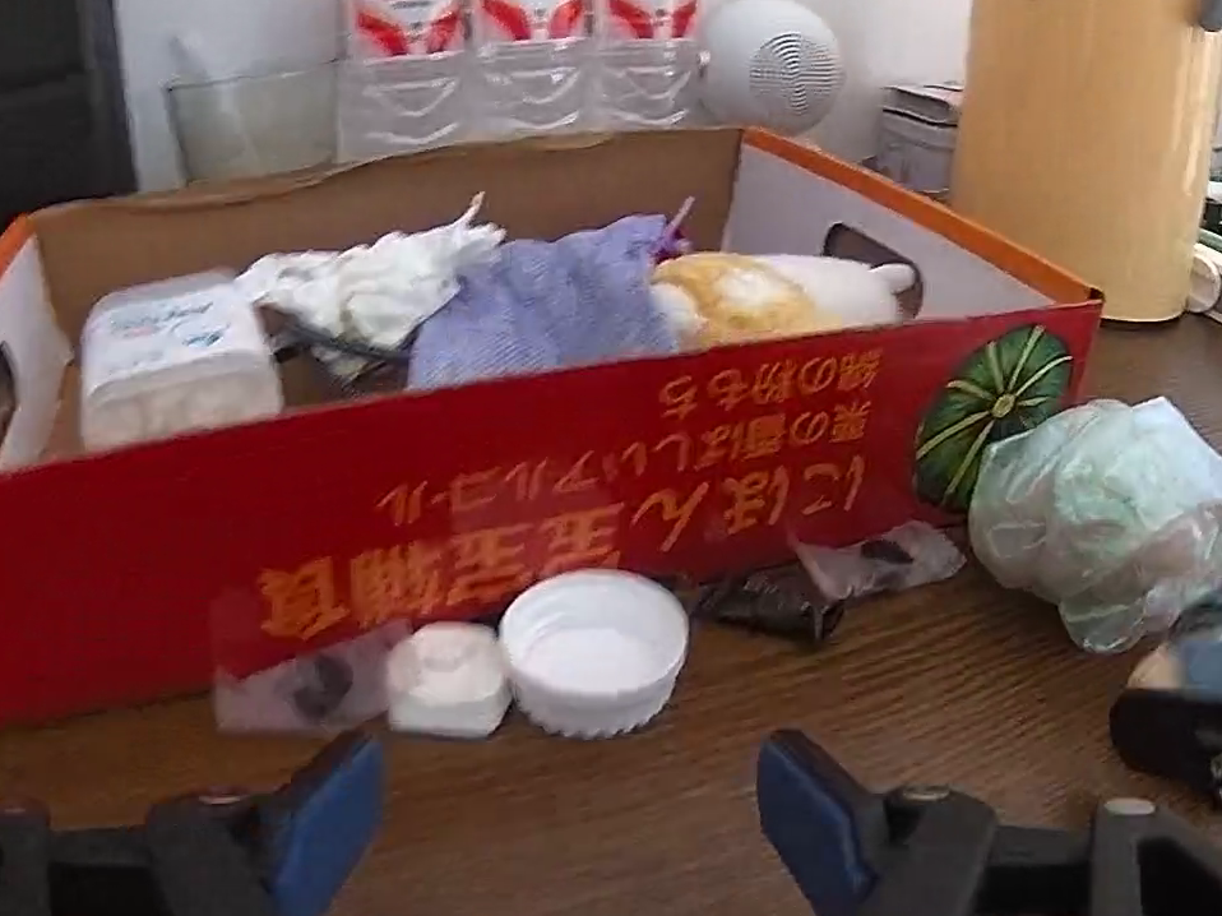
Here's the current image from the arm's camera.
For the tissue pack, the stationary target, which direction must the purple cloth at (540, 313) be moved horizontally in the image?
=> left
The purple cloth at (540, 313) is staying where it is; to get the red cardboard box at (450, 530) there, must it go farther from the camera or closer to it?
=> farther
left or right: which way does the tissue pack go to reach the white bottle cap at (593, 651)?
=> right
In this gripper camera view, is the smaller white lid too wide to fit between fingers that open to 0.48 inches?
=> yes
